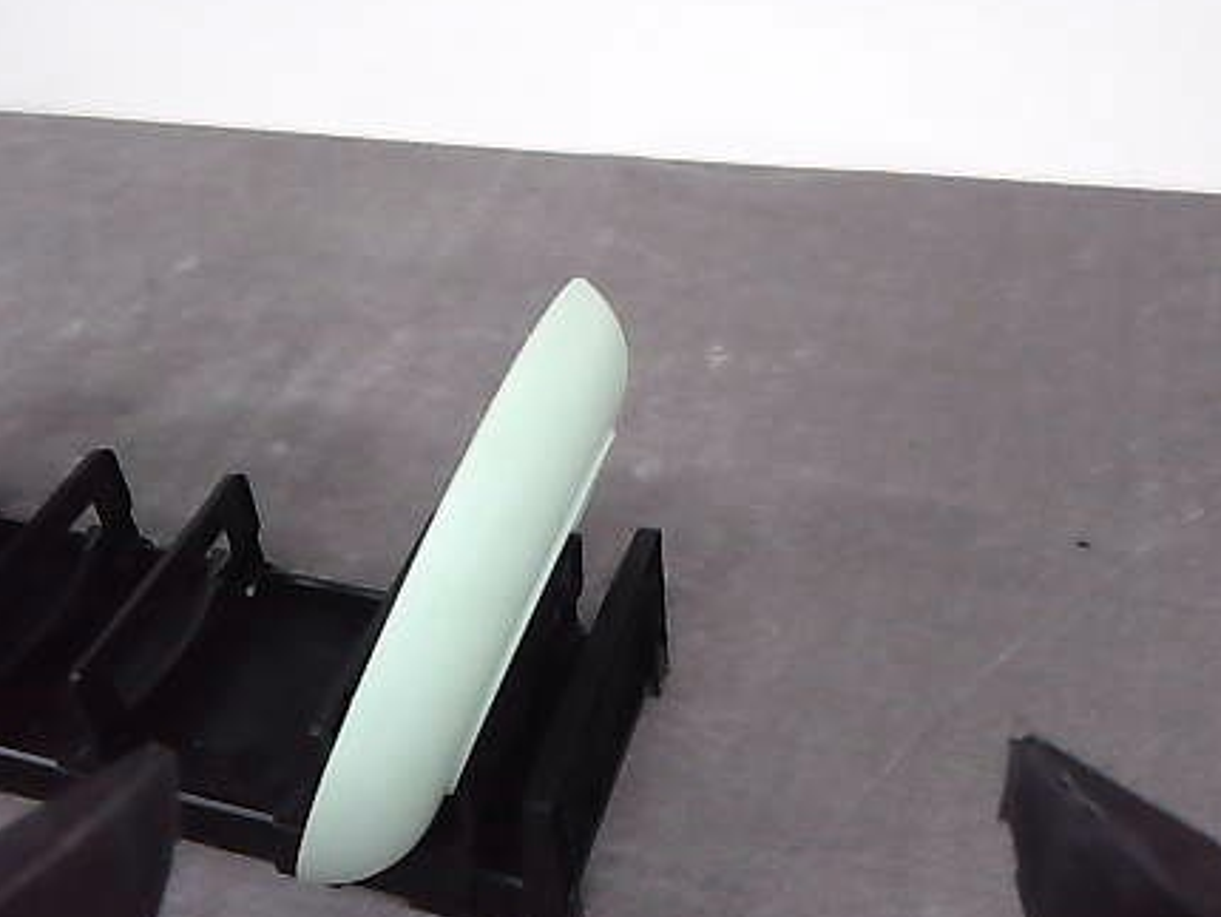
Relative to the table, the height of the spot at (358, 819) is 11 centimeters.
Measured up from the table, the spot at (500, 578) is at 16 centimeters.
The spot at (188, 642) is 2 centimeters above the table.
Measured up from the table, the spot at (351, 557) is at 0 centimeters.
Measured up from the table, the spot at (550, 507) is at 16 centimeters.
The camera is 39 centimeters above the table.
